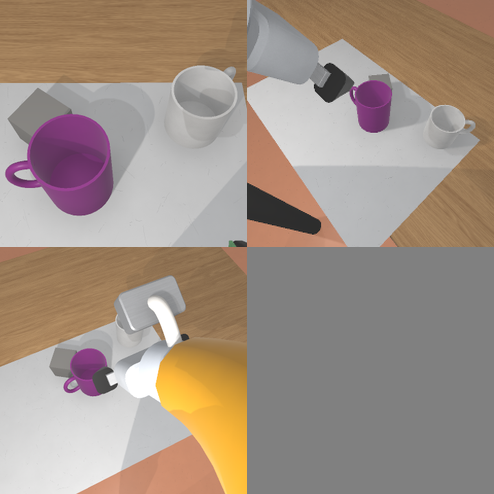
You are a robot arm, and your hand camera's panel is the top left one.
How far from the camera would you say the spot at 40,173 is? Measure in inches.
~14.8 in
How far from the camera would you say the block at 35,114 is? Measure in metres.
~0.419 m
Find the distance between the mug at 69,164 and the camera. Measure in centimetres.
~44.5 cm
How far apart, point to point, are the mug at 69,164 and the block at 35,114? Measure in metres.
~0.083 m
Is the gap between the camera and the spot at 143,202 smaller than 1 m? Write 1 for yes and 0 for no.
1
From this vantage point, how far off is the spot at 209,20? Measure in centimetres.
~57.3 cm
